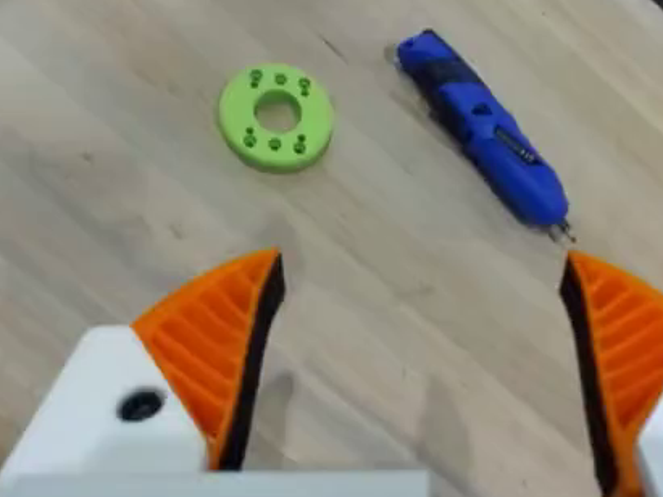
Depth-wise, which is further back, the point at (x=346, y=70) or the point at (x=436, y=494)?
The point at (x=346, y=70).
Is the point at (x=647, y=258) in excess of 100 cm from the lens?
No.
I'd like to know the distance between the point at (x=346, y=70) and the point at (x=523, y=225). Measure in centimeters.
About 20.9 cm.
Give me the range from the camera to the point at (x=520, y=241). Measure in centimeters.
About 50.7 cm.
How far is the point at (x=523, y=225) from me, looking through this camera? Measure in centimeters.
About 51.1 cm.
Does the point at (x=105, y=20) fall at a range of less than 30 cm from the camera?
No.
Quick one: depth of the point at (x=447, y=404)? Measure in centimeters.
About 46.0 cm.
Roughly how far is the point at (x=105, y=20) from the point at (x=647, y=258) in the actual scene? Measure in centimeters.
About 51.3 cm.
